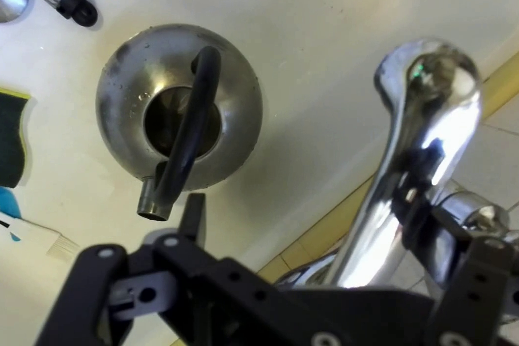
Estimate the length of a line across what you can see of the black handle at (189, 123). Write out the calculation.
Real size ≈ 13.0 cm
Edges: (163, 205), (214, 47)
Size in pixels = √((214 − 163)² + (205 − 47)²) = 166 px
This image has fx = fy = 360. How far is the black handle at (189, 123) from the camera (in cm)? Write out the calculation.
Distance from the camera = focal length × real size ÷ size in pixels = 360 × 13.0 ÷ 166 = 28.2 cm
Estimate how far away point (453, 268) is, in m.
0.123
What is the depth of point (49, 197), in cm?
48.1
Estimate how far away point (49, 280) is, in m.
0.514
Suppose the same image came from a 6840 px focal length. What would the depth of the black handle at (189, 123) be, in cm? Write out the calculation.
Distance from the camera = focal length × real size ÷ size in pixels = 6840 × 13.0 ÷ 166 = 535.7 cm
